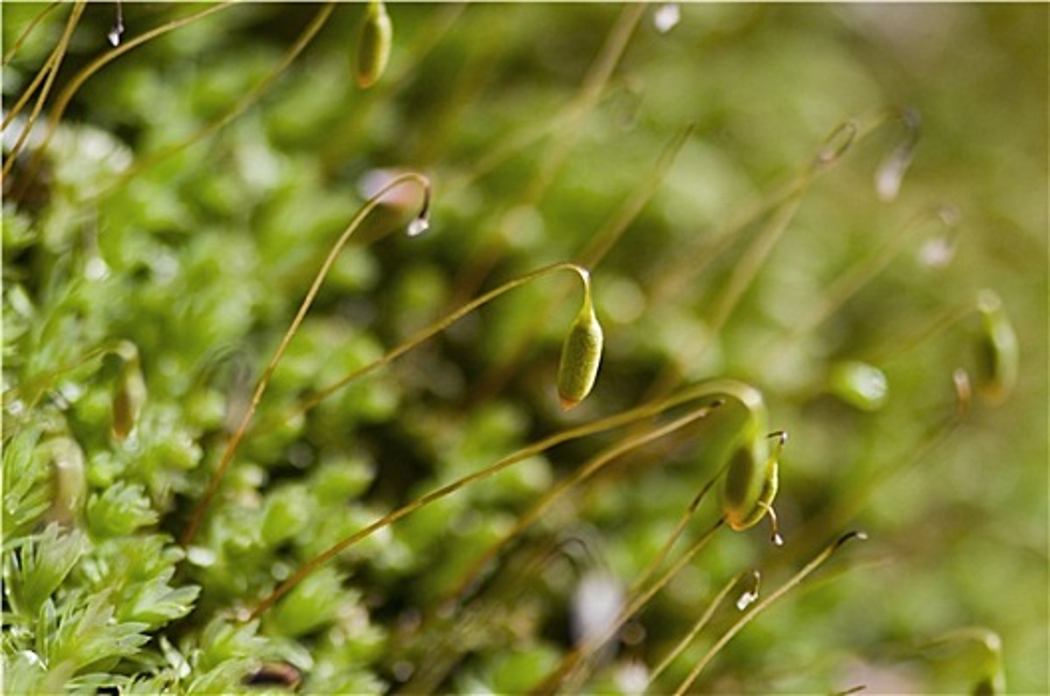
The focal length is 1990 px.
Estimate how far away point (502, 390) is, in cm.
7.1
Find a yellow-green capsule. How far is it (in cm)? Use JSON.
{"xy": [752, 480], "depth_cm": 5.0}
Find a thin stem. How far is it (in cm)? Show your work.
Pixel: (287, 341)
Opposite edges: (183, 543), (406, 174)
Apparent size = sqrt((406 - 183)^2 + (543 - 174)^2) = 431 px
Real size: about 1.2 cm
Depth = focal length * real size / apparent size = 1990 * 1.2 / 431 = 5.5 cm
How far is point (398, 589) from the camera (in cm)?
6.2
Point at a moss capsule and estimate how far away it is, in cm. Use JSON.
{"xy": [579, 356], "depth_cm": 5.1}
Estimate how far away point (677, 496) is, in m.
0.071
